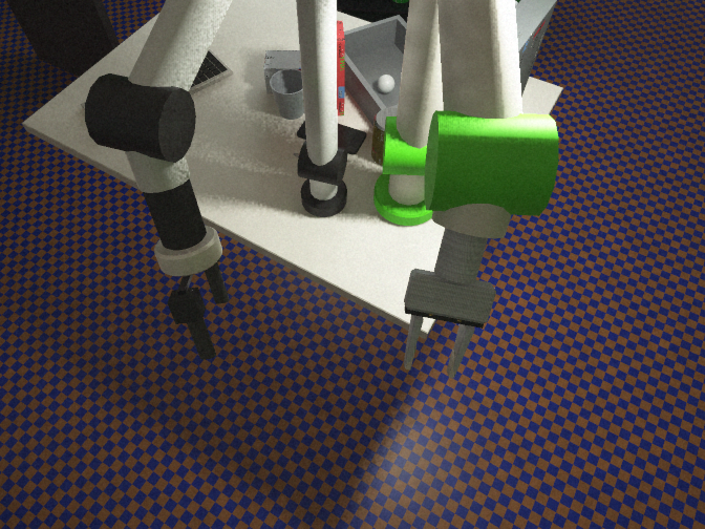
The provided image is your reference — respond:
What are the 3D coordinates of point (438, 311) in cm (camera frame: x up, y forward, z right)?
(-5.4, 61.9, 9.8)

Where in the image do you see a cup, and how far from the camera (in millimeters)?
[289, 84], 1253 millimeters

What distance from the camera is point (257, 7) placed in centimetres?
149.4

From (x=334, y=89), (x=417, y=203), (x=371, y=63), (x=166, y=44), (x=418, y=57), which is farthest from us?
(x=371, y=63)

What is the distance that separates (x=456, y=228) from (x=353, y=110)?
31.32 inches

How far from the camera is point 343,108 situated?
1251mm

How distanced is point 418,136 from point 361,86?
0.363m

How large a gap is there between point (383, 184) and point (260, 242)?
28.3 cm

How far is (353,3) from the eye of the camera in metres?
2.353

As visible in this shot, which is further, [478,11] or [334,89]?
[334,89]

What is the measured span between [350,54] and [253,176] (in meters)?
0.455

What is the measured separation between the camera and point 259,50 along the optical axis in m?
1.394

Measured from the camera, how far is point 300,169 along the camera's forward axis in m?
1.016

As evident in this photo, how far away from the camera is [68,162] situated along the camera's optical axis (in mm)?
2206

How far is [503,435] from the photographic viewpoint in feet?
5.427

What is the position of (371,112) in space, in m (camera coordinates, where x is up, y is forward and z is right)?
(0.350, 1.230, 0.044)

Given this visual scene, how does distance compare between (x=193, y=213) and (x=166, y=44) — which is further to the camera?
(x=193, y=213)

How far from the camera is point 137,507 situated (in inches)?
59.61
